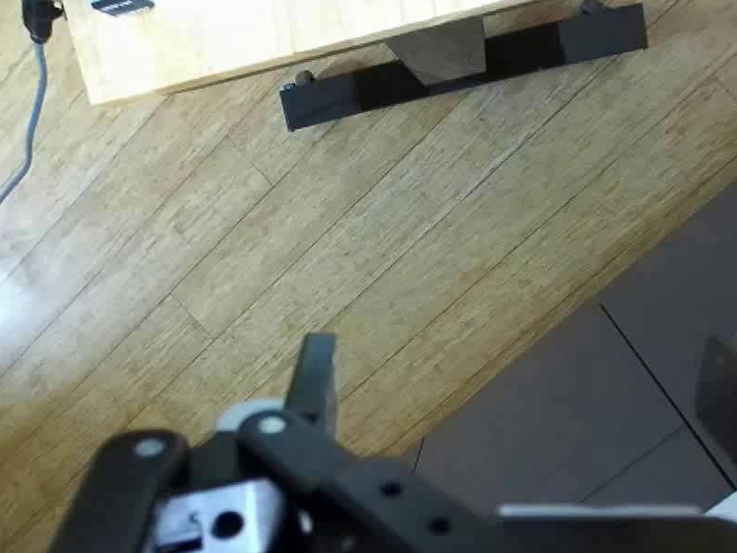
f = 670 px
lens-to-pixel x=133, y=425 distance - 4.9 feet
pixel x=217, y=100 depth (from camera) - 4.4 feet
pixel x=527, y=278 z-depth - 4.2 feet
